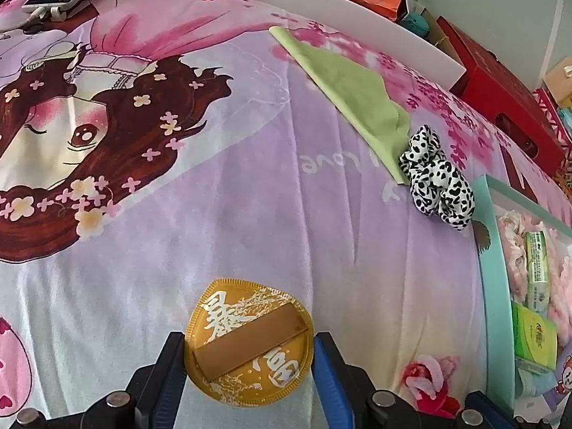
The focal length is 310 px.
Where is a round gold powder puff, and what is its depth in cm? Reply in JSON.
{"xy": [248, 343], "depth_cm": 11.3}
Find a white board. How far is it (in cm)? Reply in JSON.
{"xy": [329, 8], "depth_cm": 29.9}
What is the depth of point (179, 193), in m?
0.169
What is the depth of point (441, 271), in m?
0.197
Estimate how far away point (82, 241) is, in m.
0.148
